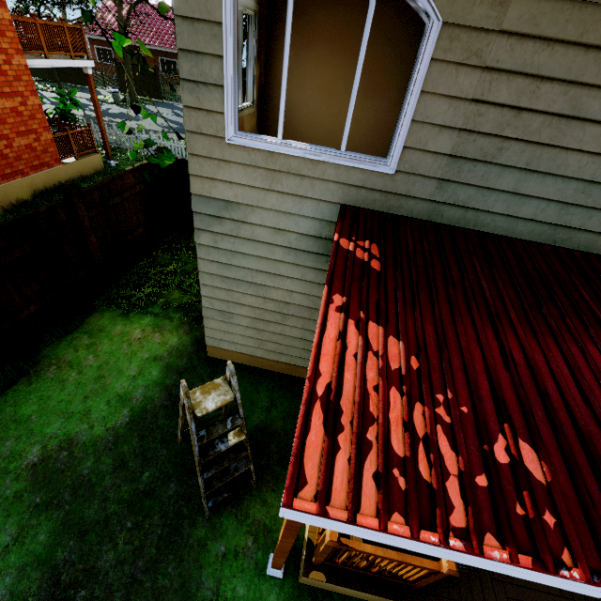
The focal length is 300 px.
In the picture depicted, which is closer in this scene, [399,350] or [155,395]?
[399,350]

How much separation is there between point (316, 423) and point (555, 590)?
4.47 metres

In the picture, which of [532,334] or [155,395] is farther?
[155,395]

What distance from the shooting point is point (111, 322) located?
21.3 feet

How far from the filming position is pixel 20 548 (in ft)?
11.8

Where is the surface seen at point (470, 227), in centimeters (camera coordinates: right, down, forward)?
(208, -89, 367)

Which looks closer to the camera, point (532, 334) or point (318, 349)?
point (318, 349)

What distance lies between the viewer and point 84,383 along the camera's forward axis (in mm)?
5336

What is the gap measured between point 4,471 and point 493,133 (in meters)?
7.40

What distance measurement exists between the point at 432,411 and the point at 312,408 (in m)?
0.81

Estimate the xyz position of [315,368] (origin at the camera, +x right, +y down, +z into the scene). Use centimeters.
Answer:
(11, 49, 216)

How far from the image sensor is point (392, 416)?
6.49 feet

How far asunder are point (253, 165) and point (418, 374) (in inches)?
119

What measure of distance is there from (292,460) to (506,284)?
2757 millimetres

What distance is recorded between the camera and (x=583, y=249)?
3594 mm

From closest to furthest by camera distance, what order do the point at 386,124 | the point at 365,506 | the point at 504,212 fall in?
1. the point at 365,506
2. the point at 504,212
3. the point at 386,124

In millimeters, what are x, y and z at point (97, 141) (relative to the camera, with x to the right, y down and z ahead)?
(-10550, -8260, 15594)

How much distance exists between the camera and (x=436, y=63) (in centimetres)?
282

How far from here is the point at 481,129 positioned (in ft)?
10.0

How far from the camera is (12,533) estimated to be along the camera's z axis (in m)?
3.70

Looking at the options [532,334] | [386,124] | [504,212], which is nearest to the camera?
[532,334]

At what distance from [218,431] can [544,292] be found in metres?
3.76

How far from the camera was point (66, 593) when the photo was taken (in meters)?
3.37
